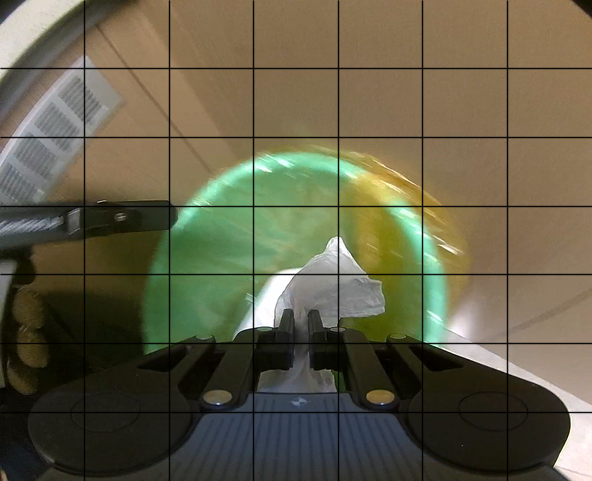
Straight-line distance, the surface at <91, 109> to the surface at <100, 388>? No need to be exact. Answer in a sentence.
Going straight from the surface at <91, 109> to the surface at <100, 388> covers 0.27 m.
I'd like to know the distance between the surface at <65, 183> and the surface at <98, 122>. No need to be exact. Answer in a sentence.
Taking depth into account, the surface at <65, 183> and the surface at <98, 122> are 0.07 m apart.
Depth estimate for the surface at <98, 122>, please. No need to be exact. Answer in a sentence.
From the lens, the surface at <98, 122> is about 0.20 m away.
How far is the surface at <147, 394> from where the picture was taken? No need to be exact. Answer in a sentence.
The camera is separated from the surface at <147, 394> by 0.05 m.
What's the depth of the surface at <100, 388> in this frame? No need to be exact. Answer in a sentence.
The distance from the camera to the surface at <100, 388> comes out to 0.05 m.
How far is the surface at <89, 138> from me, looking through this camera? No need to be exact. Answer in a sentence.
Measured from the camera, the surface at <89, 138> is 0.20 m away.
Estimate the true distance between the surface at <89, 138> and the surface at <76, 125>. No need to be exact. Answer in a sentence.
The surface at <76, 125> lies at a distance from the surface at <89, 138> of about 0.02 m.
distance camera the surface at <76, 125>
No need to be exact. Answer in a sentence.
Seen from the camera, the surface at <76, 125> lies at a depth of 0.18 m.
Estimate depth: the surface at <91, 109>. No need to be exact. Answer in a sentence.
The range from the camera to the surface at <91, 109> is 0.19 m.
